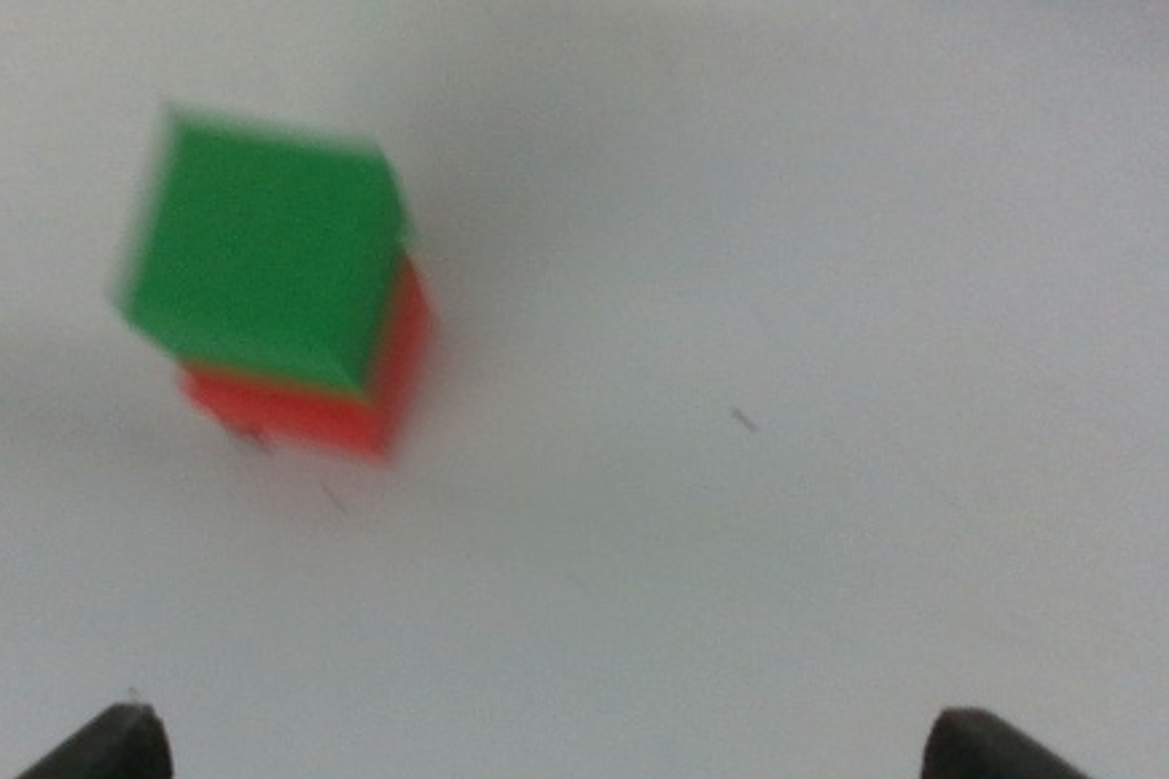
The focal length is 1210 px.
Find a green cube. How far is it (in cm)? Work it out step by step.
Pixel: (264, 267)
Endpoints: (243, 371), (286, 136)
Span in the image = √((286 − 243)² + (371 − 136)²) = 239 px
Real span ≈ 5.3 cm
Distance = focal length × real span ÷ span in the image = 1210 × 5.3 ÷ 239 = 26.8 cm
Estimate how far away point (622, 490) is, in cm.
35.7
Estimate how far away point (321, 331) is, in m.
0.258
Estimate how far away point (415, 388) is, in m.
0.366
